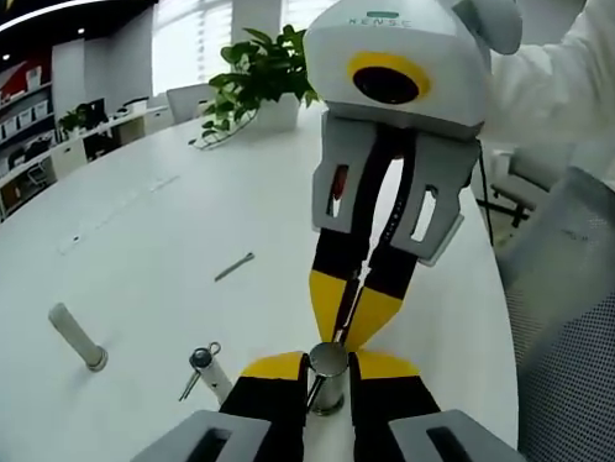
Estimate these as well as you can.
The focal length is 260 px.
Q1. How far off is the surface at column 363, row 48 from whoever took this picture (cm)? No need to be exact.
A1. 6 cm

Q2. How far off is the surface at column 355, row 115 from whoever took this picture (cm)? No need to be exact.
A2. 12 cm

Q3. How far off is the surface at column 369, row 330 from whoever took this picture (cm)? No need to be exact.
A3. 12 cm

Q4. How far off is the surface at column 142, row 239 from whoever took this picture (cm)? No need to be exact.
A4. 31 cm

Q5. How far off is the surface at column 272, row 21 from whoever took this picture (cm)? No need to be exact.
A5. 204 cm

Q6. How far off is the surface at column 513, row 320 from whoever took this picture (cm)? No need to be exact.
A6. 21 cm

